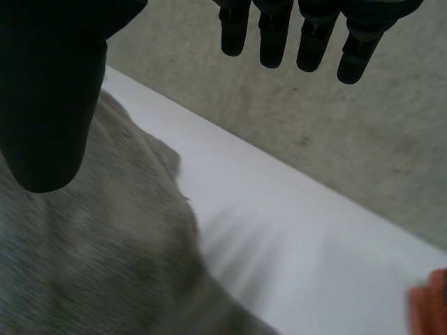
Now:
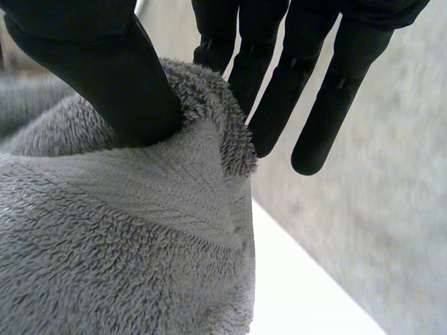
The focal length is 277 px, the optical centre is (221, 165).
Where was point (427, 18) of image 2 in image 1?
out of view
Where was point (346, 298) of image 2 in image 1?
[377, 216]
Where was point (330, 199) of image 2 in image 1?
[336, 120]
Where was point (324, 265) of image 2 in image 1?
[345, 191]
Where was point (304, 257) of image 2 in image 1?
[323, 188]
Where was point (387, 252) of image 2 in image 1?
[407, 155]
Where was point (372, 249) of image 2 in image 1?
[392, 158]
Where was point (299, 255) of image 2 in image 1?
[319, 187]
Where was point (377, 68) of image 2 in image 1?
out of view
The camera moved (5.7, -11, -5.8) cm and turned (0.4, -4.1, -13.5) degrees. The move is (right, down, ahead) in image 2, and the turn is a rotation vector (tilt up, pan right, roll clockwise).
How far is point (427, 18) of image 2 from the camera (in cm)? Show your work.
In image 1: out of view, so can't triangulate
Depth by eye ~ 50.8 cm
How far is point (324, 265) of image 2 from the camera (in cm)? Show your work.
In image 1: (345, 191)
Lens distortion: small
Corrected for the turn = (345, 191) rotated by (-0.4, 4.1, 13.5) degrees = (359, 225)
Shift in y = 225 - 265 = -40 px
Pixels from centre = 225 - 165 = 60 px
Depth = (focal length * move down - pixels from centre * move ahead) / shift = (277 * (-11) - 60 * (-5.8)) / (-40) = (-3047 - (-348)) / (-40) = -2699 / (-40) = 67.5 cm
